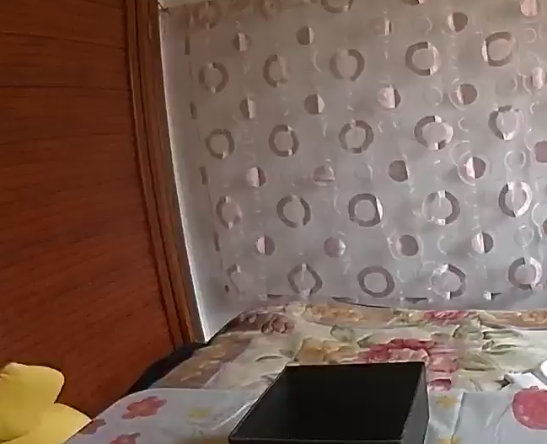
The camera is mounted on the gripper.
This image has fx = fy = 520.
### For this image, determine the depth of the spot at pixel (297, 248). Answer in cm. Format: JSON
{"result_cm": 236.4}

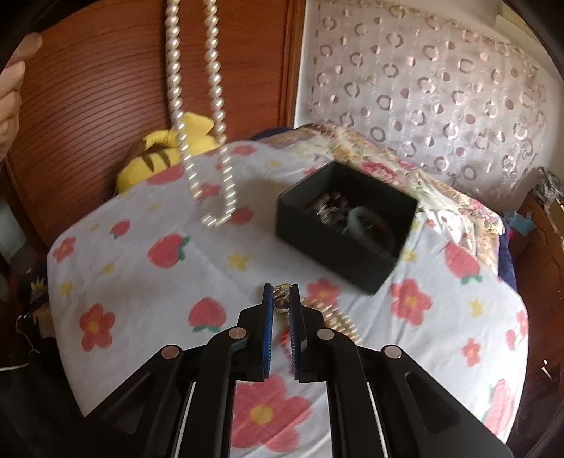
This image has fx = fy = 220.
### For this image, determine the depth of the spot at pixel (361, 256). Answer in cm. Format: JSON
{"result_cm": 17.9}

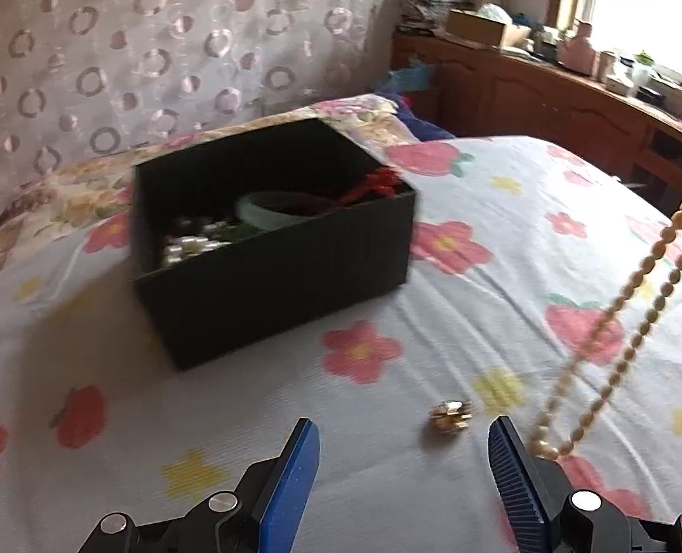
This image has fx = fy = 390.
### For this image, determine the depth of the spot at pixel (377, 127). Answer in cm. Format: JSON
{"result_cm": 112.3}

